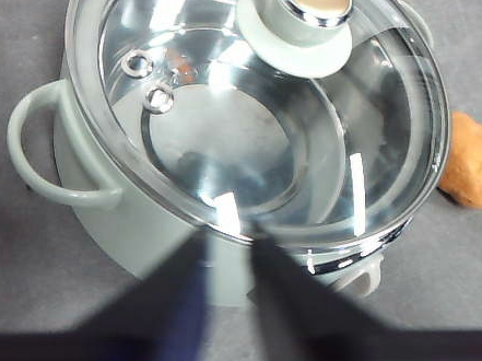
- fingertip plane to the lid at [305, 146]: 0.26 m
- left or right the lid at [305, 146]: right
